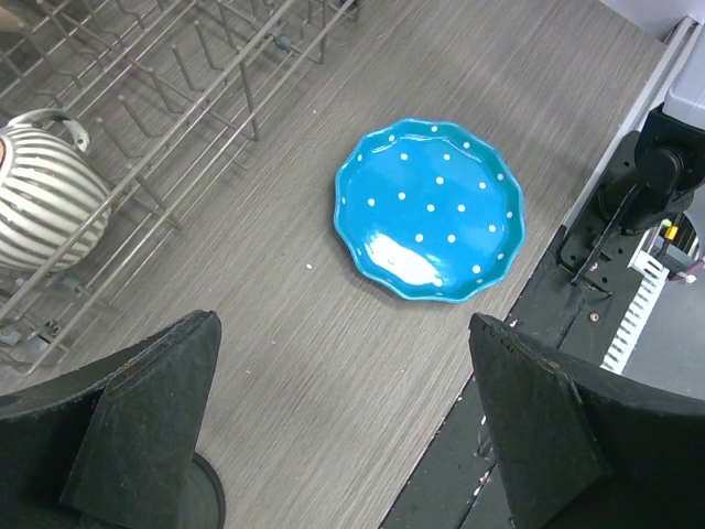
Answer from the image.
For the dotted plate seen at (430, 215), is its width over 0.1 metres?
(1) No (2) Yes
2
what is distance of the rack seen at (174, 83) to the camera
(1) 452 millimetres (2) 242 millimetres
1
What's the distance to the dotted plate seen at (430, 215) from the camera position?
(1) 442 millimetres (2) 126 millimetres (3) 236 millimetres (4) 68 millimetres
1
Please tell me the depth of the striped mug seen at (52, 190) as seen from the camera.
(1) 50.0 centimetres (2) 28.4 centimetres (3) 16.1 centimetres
2
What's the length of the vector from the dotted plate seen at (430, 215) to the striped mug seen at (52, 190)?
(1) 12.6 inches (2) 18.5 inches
1
